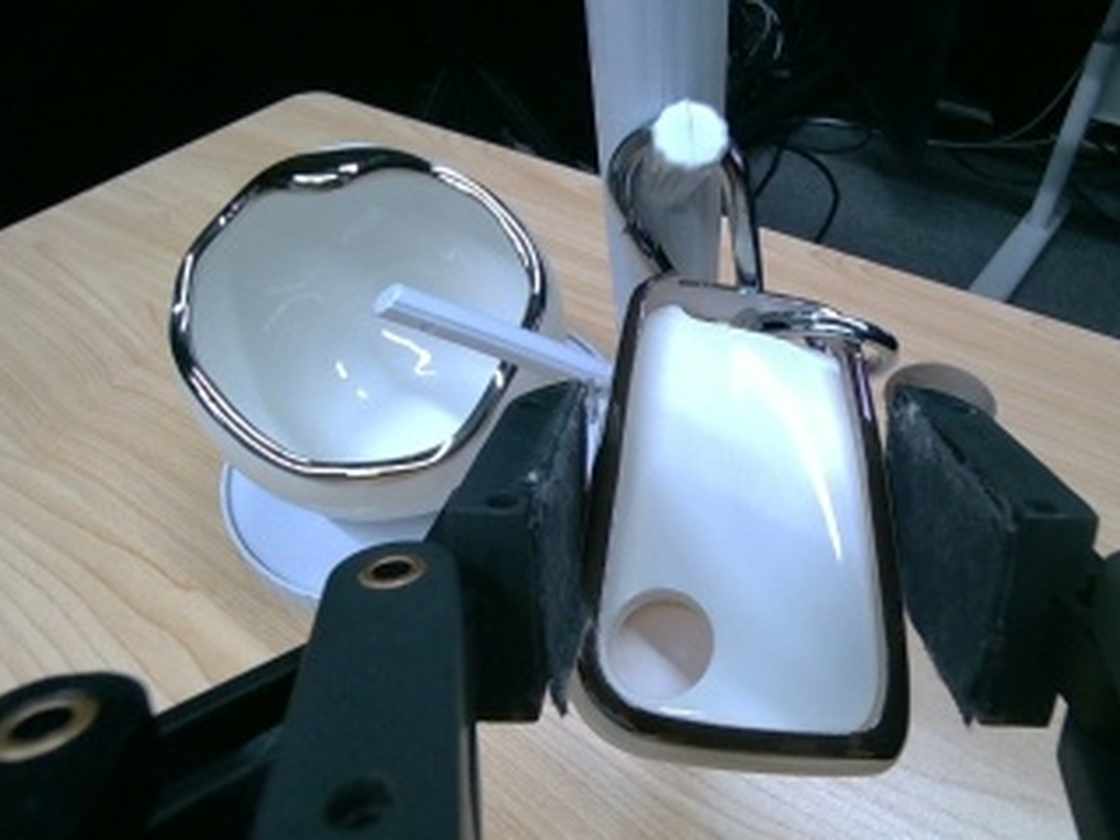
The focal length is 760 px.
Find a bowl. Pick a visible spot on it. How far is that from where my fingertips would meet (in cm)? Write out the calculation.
Where the fingertips would meet: at (734, 464), depth ≈ 11.2 cm
Bowl: at (348, 407), depth ≈ 30.5 cm
Ahead = object depth − fingertip depth = 30.5 − 11.2 = 19.3 cm
Right of the fingertips ≈ -14.0 cm
Down from the fingertips ≈ -1.1 cm
Distance = √(ahead² + right² + down²) = √(19.3² + (-14.0)² + (-1.1)²) = 23.9 cm
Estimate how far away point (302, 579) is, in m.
0.28
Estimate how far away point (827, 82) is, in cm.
178.7
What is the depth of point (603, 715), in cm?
8.4
